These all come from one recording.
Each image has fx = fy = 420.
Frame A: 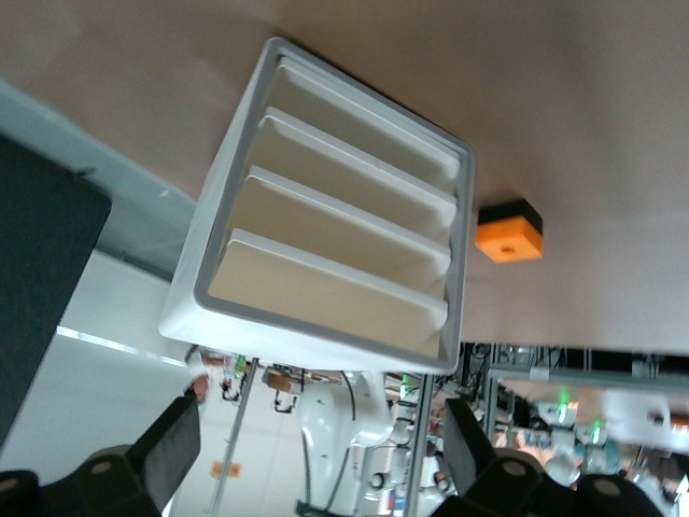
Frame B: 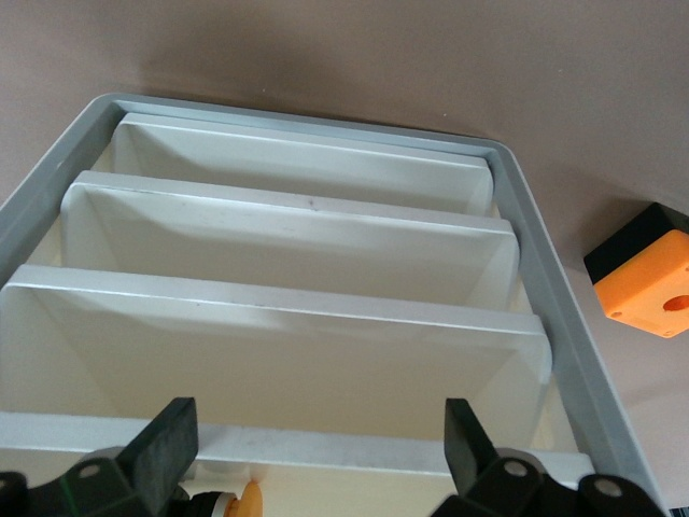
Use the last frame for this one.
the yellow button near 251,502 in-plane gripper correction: Left by 3 cm, down by 3 cm.
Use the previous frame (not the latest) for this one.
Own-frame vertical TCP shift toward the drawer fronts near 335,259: Up.
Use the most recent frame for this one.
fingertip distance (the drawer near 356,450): 2 cm.
